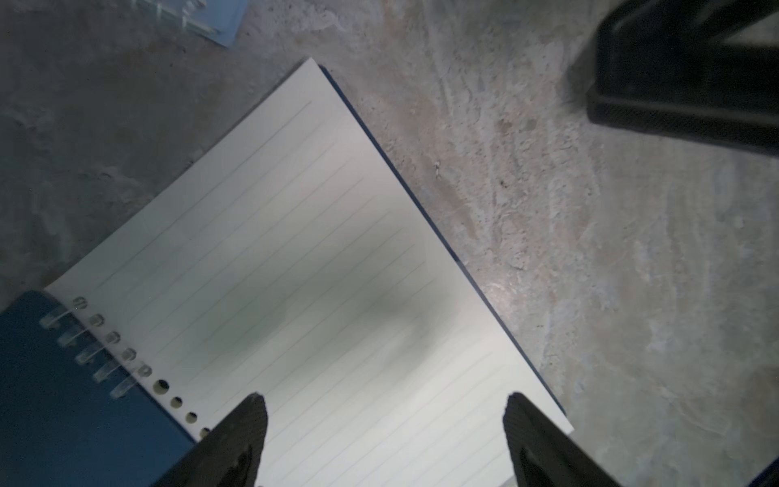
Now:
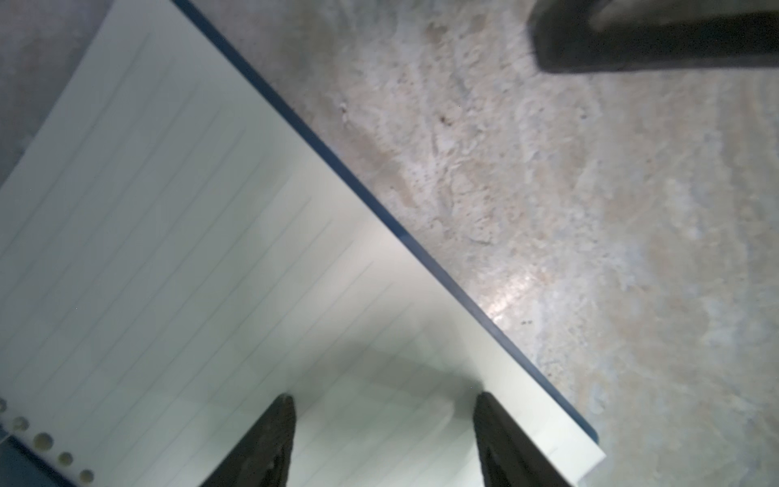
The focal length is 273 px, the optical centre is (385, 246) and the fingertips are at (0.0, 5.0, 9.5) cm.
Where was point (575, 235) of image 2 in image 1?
[576, 270]
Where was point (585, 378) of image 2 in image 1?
[573, 368]
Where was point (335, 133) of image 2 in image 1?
[429, 182]
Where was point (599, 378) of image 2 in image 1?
[582, 368]
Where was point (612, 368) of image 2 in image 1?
[590, 362]
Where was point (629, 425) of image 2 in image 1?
[597, 402]
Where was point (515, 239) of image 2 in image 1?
[538, 268]
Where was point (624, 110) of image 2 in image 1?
[613, 193]
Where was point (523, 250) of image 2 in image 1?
[543, 276]
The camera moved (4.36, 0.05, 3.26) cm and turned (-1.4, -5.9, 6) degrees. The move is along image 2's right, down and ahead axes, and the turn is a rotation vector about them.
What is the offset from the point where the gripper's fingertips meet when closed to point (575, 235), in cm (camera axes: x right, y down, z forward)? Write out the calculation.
Same point in image 1: (576, 270)
Lens distortion: small
Corrected for the turn = (576, 270) rotated by (1.4, 5.9, -6) degrees = (622, 242)
Parallax in x = 622 − 575 = 47 px
Pixels from centre = 622 − 385 = 237 px
Depth = (focal length × move right − pixels from centre × move ahead) / parallax = (273 × 4.36 − 237 × 3.26) / 47 = (1190.28 − 772.62) / 47 = 417.66 / 47 = 8.9 cm
Right of the camera = (x − centre x) × depth / focal length = (575 − 385) × 8.9 / 273 = 6.2 cm
Down from the camera = (y − centre y) × depth / focal length = (235 − 246) × 8.9 / 273 = -0.4 cm
Offset = (right, down, depth) − fingertips = (6.2, -0.4, 8.9) − (0.0, 5.0, 9.5) = (6.2, -5.4, -0.6) cm
Would closing now pinch that exact spot? no
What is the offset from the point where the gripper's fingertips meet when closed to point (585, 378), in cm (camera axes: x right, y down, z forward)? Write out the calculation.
Same point in image 1: (573, 368)
Lens distortion: small
Corrected for the turn = (573, 368) rotated by (1.4, 5.9, -6) degrees = (628, 347)
Parallax in x = 628 − 585 = 43 px
Pixels from centre = 628 − 385 = 243 px
Depth = (focal length × move right − pixels from centre × move ahead) / parallax = (273 × 4.36 − 243 × 3.26) / 43 = (1190.28 − 792.18) / 43 = 398.1 / 43 = 9.3 cm
Right of the camera ≈ 6.8 cm
Down from the camera ≈ 4.2 cm
Offset = (right, down, depth) − fingertips = (6.8, 4.2, 9.3) − (0.0, 5.0, 9.5) = (6.8, -0.8, -0.2) cm
Would closing now pinch that exact spot? no
